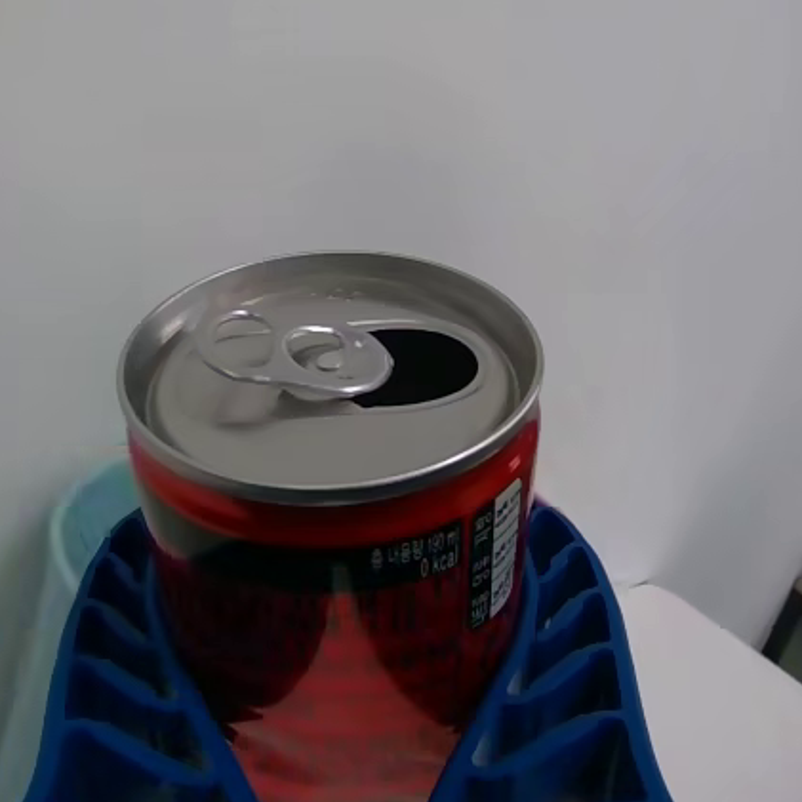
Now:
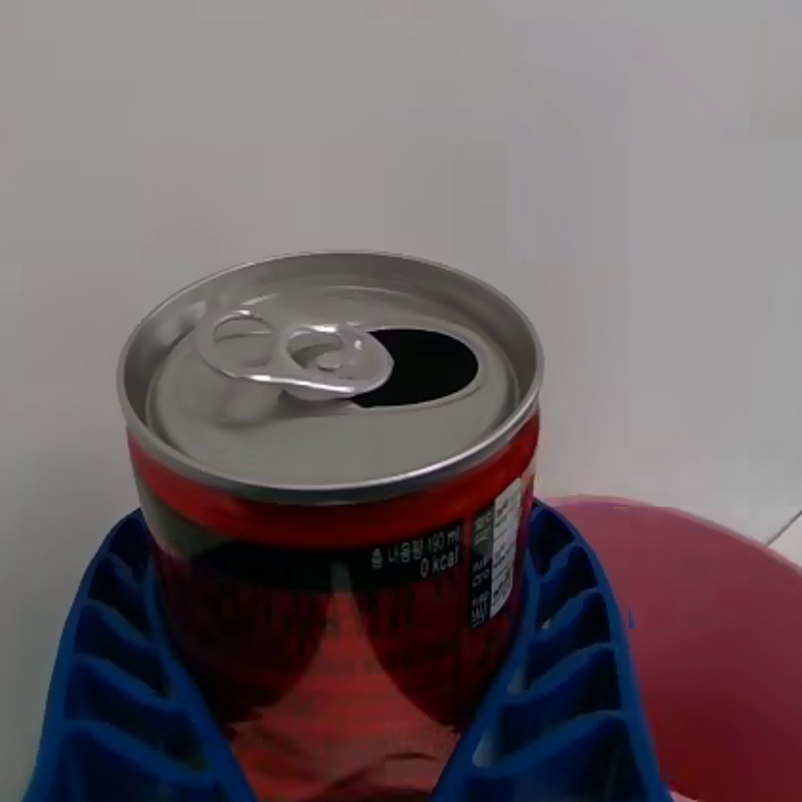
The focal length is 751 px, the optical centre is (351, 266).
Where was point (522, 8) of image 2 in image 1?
[440, 109]
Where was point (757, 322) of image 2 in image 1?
[608, 386]
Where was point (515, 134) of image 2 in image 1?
[425, 184]
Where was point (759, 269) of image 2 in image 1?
[611, 342]
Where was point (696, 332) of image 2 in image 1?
[551, 373]
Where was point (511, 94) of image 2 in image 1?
[425, 158]
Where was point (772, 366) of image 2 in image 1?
[622, 431]
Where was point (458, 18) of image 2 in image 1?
[397, 105]
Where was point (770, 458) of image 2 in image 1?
[618, 516]
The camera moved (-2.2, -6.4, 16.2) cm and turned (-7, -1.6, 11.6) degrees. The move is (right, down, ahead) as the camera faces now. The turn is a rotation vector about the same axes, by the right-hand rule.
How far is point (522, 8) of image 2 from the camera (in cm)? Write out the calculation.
Match in image 1: (440, 109)
Lens distortion: small
Without the rotation = (440, 109) rotated by (7, 1.6, -11.6) degrees = (421, -8)
Shift in x = 421 - 522 = -101 px
Pixels from centre = 421 - 351 = 70 px
Depth = (focal length * move right - pixels from centre * move ahead) / shift = (751 * (-2.2) - 70 * 16.2) / (-101) = (-1652.2 - 1134) / (-101) = -2786.2 / (-101) = 27.6 cm
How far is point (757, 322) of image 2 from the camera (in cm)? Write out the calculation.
Match in image 1: (608, 386)
Lens distortion: small
Without the rotation = (608, 386) rotated by (7, 1.6, -11.6) degrees = (639, 238)
Shift in x = 639 - 757 = -118 px
Pixels from centre = 639 - 351 = 288 px
Depth = (focal length * move right - pixels from centre * move ahead) / shift = (751 * (-2.2) - 288 * 16.2) / (-118) = (-1652.2 - 4665.6) / (-118) = -6317.8 / (-118) = 53.5 cm
